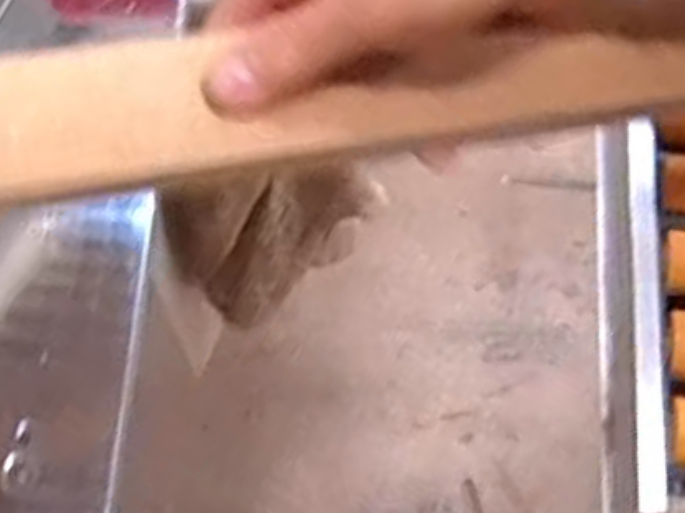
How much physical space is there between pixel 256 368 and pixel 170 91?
39.45 inches

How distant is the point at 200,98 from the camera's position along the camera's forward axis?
358mm

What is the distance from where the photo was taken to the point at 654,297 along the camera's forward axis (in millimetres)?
454

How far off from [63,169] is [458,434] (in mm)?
1042

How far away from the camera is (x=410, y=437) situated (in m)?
1.330

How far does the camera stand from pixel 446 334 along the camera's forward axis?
1.375 metres

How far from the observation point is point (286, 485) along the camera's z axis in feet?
4.280

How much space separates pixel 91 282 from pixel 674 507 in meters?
0.251

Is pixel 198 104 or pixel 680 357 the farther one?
pixel 680 357

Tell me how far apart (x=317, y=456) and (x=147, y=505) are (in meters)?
0.205

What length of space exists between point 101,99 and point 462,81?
12.1 cm

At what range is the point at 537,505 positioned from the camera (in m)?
1.298

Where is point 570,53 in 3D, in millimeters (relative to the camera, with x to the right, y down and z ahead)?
(79, -71, 379)

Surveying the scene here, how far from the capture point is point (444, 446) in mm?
1327

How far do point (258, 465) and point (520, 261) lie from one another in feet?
1.361

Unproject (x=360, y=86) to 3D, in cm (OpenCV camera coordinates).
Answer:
(0.6, -5.7, 36.6)

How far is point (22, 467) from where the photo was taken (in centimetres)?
42.3

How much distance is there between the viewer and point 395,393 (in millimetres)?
1347

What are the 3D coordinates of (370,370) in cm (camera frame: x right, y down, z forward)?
(3.6, 14.0, 135.5)
